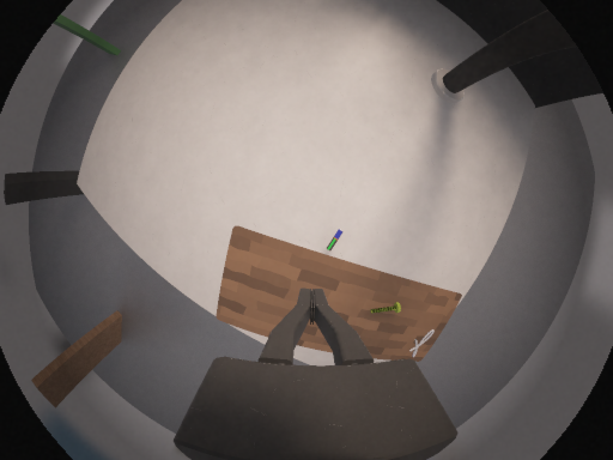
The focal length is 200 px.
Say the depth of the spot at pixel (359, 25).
11.5 inches
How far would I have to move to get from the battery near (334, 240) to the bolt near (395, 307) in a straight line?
8.3 inches
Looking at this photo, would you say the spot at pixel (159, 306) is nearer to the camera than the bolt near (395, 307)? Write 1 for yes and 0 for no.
0
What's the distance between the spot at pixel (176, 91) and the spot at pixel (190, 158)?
7.2 inches
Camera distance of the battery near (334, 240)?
14.8 inches
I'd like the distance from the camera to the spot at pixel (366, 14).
11.2 inches
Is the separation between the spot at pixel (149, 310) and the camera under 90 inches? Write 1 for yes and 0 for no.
1
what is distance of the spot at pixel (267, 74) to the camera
12.8 inches
